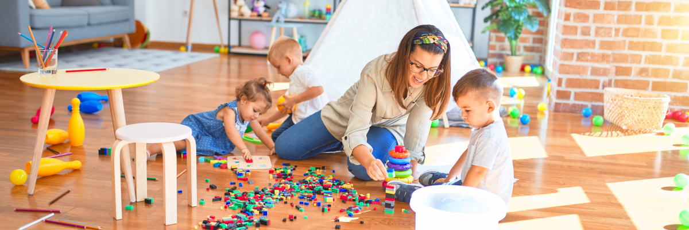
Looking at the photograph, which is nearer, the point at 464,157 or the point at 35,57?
the point at 464,157

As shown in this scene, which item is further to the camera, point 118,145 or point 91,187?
point 91,187

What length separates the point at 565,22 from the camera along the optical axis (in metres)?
3.46

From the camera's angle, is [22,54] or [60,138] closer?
[60,138]

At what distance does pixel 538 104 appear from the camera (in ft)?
12.1

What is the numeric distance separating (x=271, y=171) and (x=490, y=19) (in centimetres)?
382

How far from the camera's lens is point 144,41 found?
6.31m

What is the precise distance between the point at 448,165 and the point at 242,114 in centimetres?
99

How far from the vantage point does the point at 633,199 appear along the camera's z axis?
200cm

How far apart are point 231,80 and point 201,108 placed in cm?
115

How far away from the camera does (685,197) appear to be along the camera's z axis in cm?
203

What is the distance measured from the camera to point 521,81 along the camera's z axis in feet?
16.0

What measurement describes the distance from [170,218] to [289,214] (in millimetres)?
387

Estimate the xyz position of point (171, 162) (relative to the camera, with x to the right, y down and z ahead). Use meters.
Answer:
(-0.52, 0.14, 1.58)

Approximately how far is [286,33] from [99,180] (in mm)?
4552

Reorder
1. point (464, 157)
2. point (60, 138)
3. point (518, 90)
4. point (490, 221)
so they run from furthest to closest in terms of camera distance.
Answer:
point (518, 90) → point (60, 138) → point (464, 157) → point (490, 221)

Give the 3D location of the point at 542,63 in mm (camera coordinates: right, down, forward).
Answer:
(2147, -556, 5641)

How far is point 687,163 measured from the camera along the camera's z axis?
2469mm

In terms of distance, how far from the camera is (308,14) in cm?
615

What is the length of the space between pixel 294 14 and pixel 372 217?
468 cm

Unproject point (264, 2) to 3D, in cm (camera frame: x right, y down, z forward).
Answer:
(-96, -136, 626)

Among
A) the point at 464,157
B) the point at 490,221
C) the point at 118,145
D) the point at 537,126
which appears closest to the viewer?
the point at 490,221

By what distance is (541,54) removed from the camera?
18.8 ft
